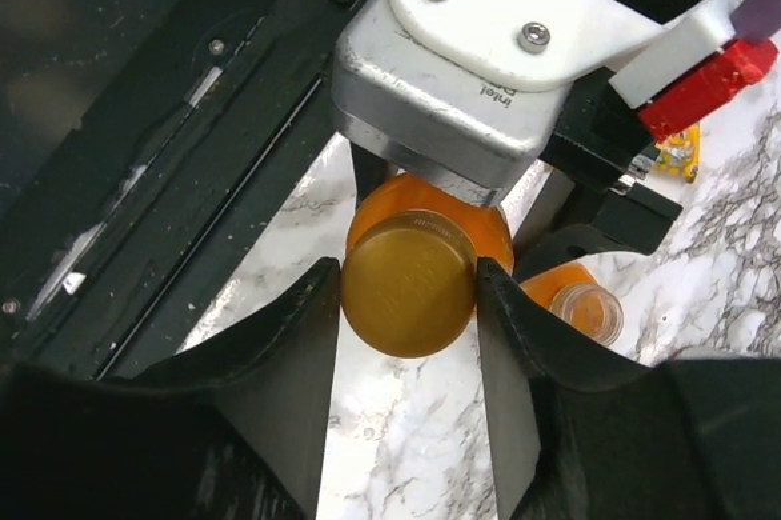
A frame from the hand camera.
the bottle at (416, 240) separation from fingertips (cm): 1.1
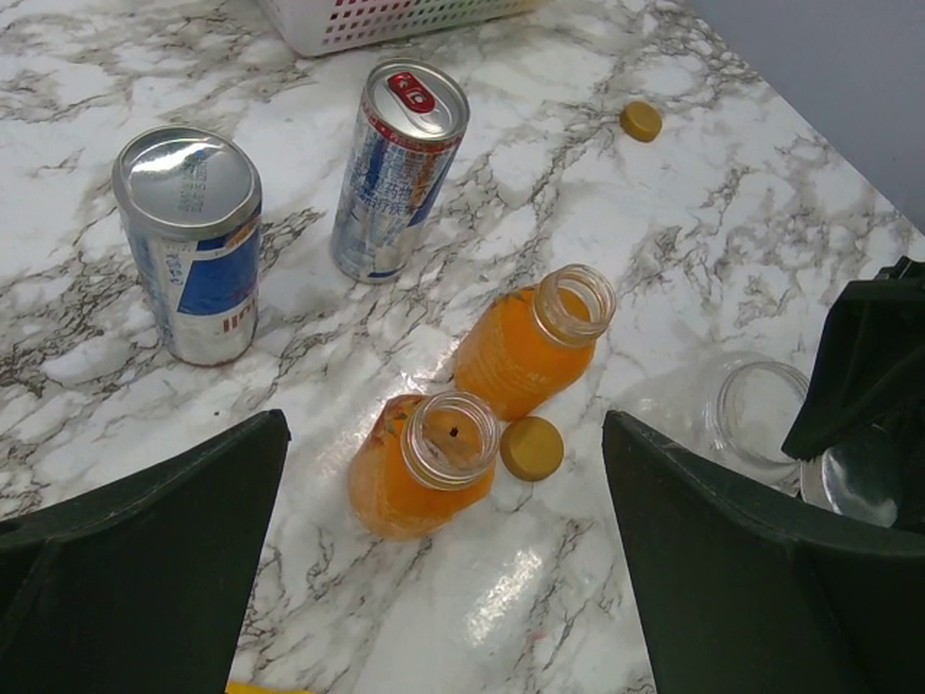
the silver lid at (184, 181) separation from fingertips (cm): 14.2
